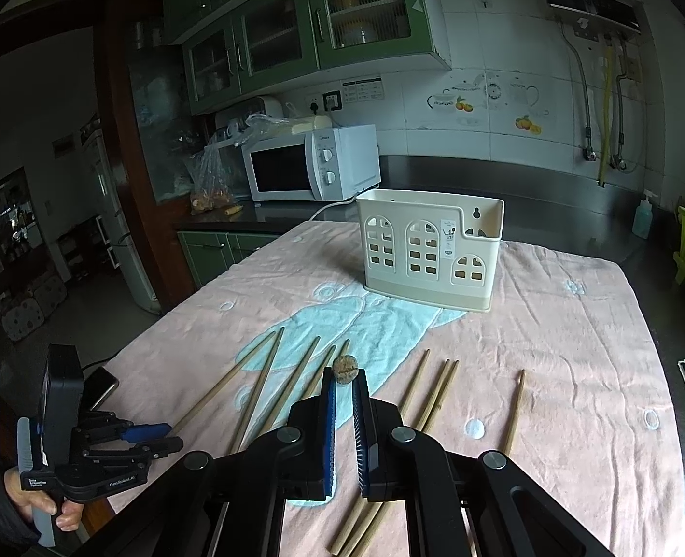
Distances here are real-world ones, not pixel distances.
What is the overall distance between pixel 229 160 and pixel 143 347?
41.87 inches

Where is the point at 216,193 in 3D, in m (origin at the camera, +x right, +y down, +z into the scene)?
(-0.546, -0.381, 1.188)

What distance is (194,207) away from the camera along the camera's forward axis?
1176mm

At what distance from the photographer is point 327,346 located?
358 millimetres

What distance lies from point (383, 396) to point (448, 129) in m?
1.04

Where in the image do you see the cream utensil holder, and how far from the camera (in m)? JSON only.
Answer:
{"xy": [430, 247], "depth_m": 0.365}

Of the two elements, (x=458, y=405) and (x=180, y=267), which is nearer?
(x=458, y=405)

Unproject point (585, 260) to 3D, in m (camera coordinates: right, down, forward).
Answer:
(0.500, -0.051, 0.460)

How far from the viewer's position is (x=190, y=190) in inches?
51.90

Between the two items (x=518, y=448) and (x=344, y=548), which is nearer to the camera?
(x=344, y=548)

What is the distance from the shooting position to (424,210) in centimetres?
34.5

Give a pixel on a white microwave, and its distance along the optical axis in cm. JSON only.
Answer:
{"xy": [312, 167], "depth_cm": 91.3}

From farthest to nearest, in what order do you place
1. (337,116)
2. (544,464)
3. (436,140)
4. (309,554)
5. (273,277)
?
(337,116), (436,140), (273,277), (544,464), (309,554)

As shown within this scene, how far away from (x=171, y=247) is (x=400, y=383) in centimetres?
129.3

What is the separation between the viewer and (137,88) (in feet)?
2.93

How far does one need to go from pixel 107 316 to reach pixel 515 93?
309.5 centimetres

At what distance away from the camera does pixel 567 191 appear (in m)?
0.82

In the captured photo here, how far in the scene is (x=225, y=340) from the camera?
1.266 ft

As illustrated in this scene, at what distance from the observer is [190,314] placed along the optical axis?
0.46m
